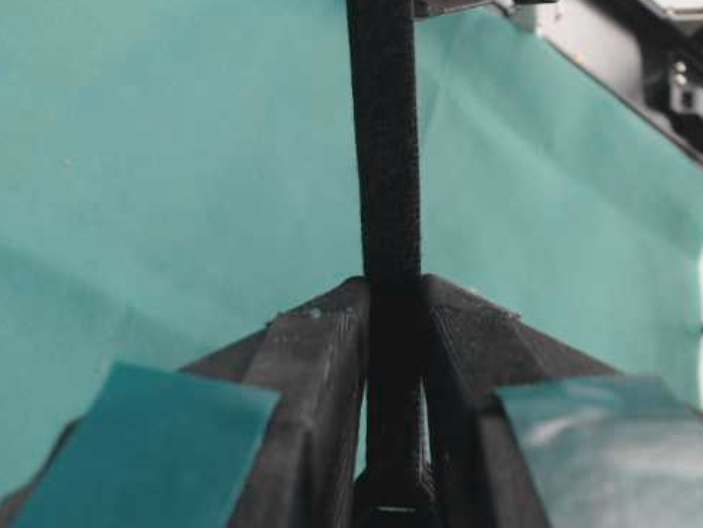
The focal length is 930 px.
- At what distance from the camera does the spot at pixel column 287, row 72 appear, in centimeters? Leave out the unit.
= 49.7
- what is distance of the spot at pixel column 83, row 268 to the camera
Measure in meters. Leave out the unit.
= 0.361
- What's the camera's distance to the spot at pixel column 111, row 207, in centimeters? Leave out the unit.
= 38.4
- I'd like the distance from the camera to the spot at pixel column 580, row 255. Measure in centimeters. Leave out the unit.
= 55.9
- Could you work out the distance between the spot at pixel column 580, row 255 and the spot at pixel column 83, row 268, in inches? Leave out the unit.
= 12.3
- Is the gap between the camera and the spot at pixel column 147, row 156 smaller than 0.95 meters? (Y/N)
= Y
